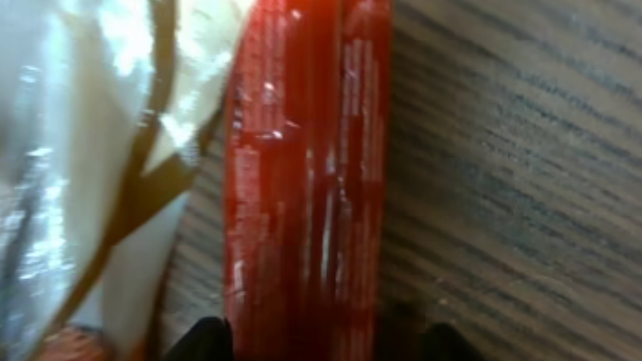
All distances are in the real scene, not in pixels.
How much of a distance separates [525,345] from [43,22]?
0.104 m

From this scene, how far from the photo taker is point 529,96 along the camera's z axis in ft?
0.343

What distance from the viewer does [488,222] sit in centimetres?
10.8

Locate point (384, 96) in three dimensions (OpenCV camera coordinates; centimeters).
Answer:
(1.1, -1.4, 10.0)

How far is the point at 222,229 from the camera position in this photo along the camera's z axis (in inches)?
4.55

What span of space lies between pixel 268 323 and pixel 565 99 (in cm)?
6.5

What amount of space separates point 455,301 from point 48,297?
0.232ft

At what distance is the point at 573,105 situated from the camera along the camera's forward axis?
10.4 centimetres

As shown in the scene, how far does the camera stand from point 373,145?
0.100 m

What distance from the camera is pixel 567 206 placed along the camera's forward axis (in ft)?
0.347

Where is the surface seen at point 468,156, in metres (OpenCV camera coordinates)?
(0.027, -0.004, 0.107)

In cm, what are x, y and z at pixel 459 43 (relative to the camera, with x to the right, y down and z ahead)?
(2.5, -2.5, 10.6)

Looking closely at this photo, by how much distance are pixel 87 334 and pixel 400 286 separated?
5.6 cm

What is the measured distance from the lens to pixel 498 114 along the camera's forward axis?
0.106 meters

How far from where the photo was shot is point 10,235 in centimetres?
10.0

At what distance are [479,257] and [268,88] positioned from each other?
0.160 feet

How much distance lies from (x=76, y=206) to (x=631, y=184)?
0.319 ft

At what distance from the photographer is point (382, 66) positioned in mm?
99
